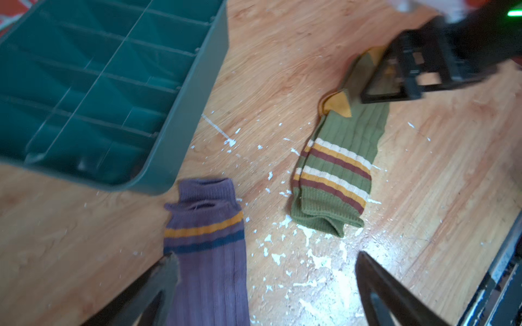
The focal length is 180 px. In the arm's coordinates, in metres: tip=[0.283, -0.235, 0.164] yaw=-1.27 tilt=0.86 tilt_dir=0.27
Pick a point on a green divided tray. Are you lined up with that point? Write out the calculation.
Green divided tray: pixel (109, 68)
Spot straight below the gripper: (258, 249)
Error right in the image ≈ -0.193 m
Error up in the image ≈ 0.201 m
Image right, in the arm's axes = (cos(yaw), sin(yaw)) = (cos(-1.27), sin(-1.27)) = (0.296, -0.955)
Image up, in the arm's axes = (-sin(yaw), cos(yaw)) = (0.955, 0.296)
Move = error right * image right + error up * image up = -0.193 * (0.296, -0.955) + 0.201 * (0.955, 0.296) = (0.135, 0.244) m
Goal = tip + move = (0.283, -0.235) + (0.135, 0.244) = (0.418, 0.009) m
Length of the move = sqrt(0.135^2 + 0.244^2) = 0.279 m
Lined up (within 0.02 m)? 0.279 >= 0.02, so no
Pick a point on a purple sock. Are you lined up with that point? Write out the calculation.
Purple sock: pixel (205, 228)
Spot straight below the gripper: (258, 249)
Error right in the image ≈ -0.066 m
Error up in the image ≈ 0.024 m
Image right, in the arm's axes = (cos(yaw), sin(yaw)) = (cos(-1.27), sin(-1.27)) = (0.296, -0.955)
Image up, in the arm's axes = (-sin(yaw), cos(yaw)) = (0.955, 0.296)
Move = error right * image right + error up * image up = -0.066 * (0.296, -0.955) + 0.024 * (0.955, 0.296) = (0.003, 0.070) m
Goal = tip + move = (0.283, -0.235) + (0.003, 0.070) = (0.286, -0.165) m
Length of the move = sqrt(0.003^2 + 0.070^2) = 0.070 m
Lined up (within 0.02 m)? 0.070 >= 0.02, so no
